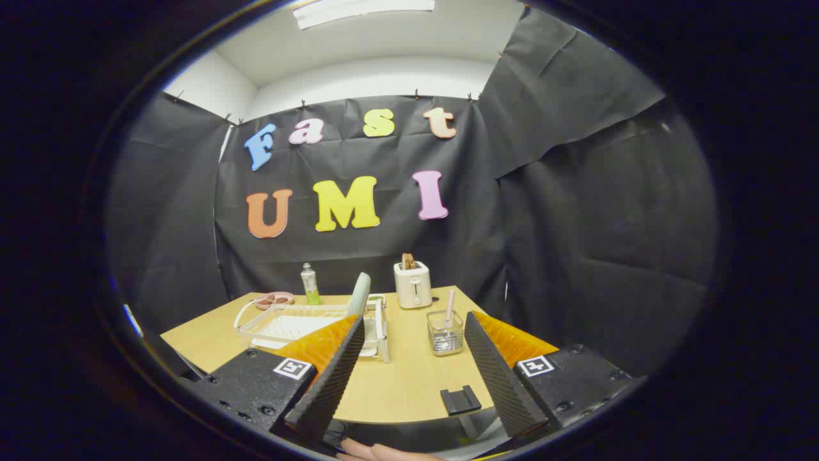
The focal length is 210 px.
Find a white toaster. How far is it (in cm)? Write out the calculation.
Pixel: (413, 284)
Edge pixels: (395, 286), (429, 283)
Apparent span = √((429 - 395)² + (286 - 283)²) = 34 px
Physical span ≈ 12.9 cm
Depth = focal length × physical span / apparent span = 210 × 12.9 / 34 = 79.7 cm
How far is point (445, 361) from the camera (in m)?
0.374
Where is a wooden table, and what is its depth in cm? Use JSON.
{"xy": [396, 377], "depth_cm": 32.0}
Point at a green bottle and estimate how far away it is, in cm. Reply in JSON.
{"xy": [310, 284], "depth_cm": 77.6}
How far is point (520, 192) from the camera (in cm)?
93.5
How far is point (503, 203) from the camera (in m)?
1.123
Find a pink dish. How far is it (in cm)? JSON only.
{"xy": [274, 299], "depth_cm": 75.5}
